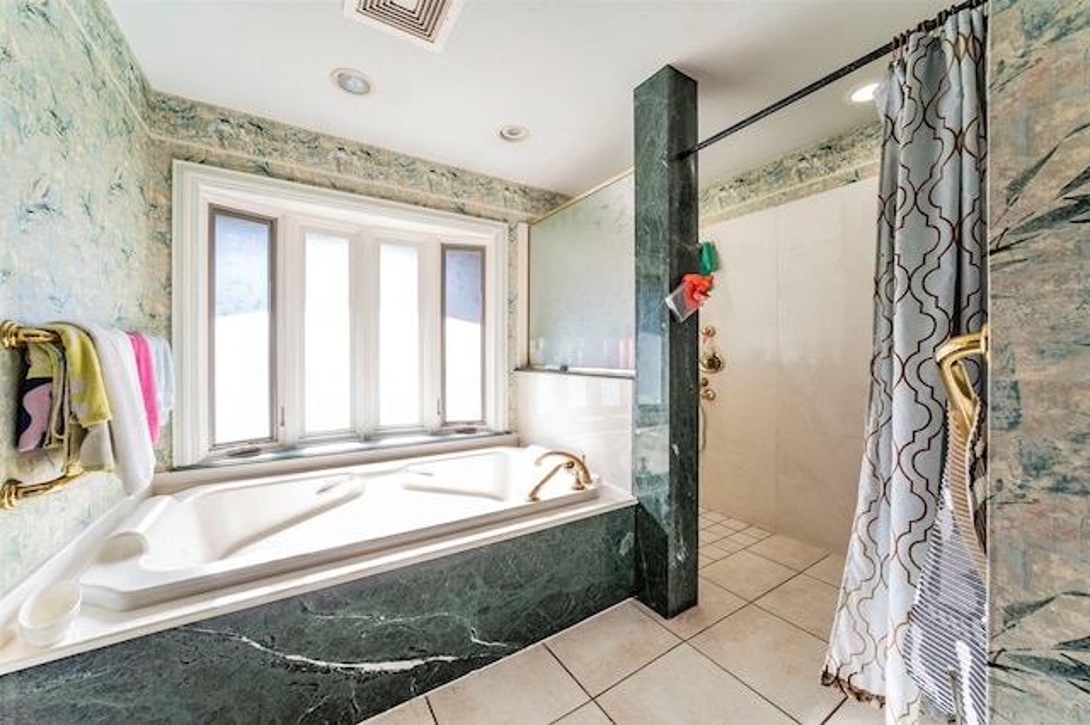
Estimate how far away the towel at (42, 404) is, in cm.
107.7
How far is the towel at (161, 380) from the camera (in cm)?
165.3
